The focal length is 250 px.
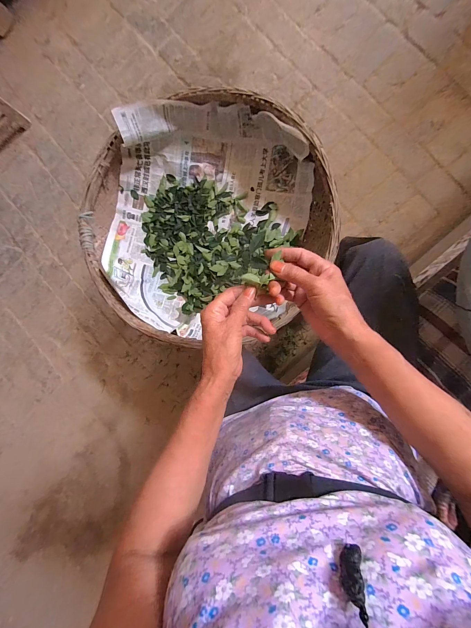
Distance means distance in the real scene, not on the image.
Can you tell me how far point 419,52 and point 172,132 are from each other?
1.10m

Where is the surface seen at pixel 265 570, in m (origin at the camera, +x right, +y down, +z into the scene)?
(0.024, 0.199, 0.198)

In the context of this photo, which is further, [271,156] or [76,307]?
[76,307]

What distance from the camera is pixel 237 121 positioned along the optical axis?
0.62 meters

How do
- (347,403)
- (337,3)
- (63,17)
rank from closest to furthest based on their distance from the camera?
(347,403) → (337,3) → (63,17)

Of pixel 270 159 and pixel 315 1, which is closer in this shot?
pixel 270 159

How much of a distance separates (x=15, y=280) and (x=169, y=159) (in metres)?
1.12

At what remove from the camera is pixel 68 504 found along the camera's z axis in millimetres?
1253

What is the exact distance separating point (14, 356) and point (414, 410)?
1.68 m

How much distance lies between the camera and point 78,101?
118.9 cm

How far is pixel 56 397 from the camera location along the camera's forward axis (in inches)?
49.83

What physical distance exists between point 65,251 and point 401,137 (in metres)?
1.56

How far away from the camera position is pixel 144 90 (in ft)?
3.78

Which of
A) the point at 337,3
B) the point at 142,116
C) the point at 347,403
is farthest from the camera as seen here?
the point at 337,3

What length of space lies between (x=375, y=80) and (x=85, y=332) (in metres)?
1.67

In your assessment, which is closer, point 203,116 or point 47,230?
point 203,116

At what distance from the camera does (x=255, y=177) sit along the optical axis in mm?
681

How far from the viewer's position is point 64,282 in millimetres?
1249

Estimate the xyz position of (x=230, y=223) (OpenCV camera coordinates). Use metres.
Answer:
(-0.015, -0.252, 0.704)

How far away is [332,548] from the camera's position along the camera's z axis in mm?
205

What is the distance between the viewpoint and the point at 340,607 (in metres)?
0.18

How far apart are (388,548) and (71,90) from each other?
1810 mm

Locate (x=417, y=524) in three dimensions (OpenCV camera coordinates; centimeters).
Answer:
(14.8, 17.1, 20.7)
